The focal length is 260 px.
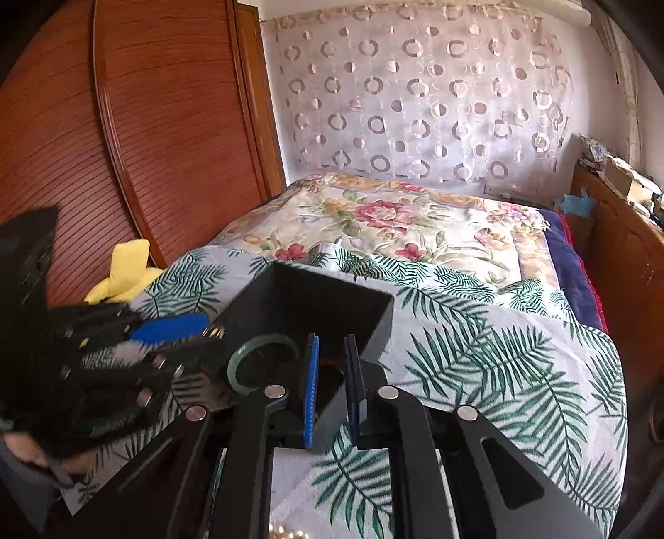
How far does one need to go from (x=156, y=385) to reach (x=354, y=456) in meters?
0.142

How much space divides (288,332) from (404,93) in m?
1.886

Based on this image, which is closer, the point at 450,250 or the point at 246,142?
the point at 450,250

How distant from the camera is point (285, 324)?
0.262m

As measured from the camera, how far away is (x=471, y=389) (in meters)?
0.178

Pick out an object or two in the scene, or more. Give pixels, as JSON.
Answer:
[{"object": "green bangle", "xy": [247, 349]}]

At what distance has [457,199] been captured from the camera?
1.093 meters

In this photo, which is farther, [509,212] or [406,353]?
[509,212]

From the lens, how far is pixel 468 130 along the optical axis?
4.561 feet

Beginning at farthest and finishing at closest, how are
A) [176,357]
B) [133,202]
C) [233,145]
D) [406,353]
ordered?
[233,145], [133,202], [406,353], [176,357]

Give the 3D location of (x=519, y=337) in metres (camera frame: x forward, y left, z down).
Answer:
(0.202, -0.190, 0.058)

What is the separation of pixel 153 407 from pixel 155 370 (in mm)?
24

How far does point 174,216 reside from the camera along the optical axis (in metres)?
0.840

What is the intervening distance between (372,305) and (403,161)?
1.893 metres

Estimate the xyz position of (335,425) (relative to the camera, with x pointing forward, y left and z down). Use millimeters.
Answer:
(159, -3, 102)

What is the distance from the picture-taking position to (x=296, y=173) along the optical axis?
7.195 ft

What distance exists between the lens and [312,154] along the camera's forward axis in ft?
6.640

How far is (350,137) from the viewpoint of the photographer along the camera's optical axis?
70.94 inches
